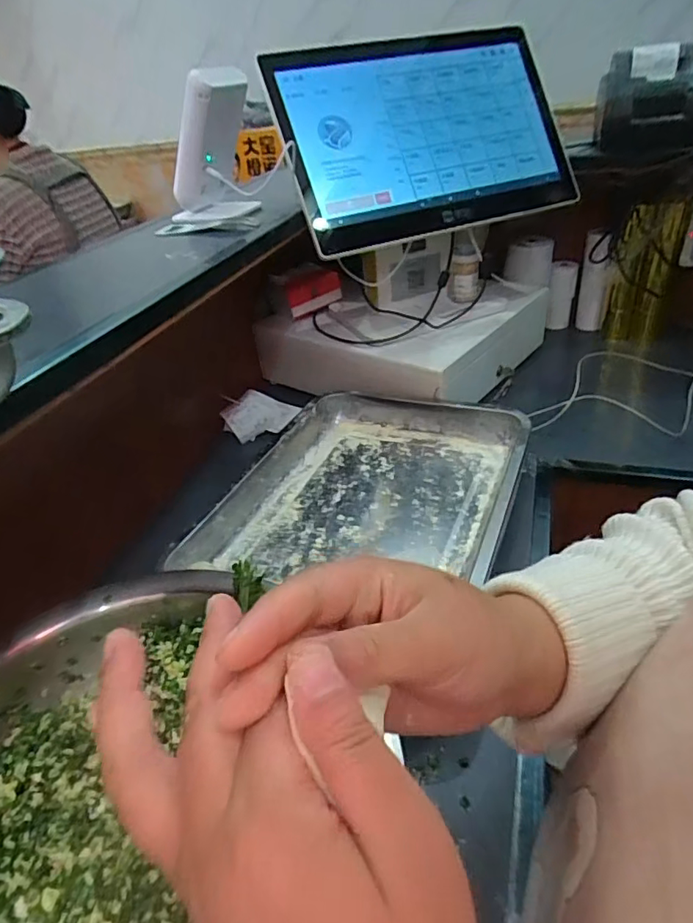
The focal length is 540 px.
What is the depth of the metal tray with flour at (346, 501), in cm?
60.6
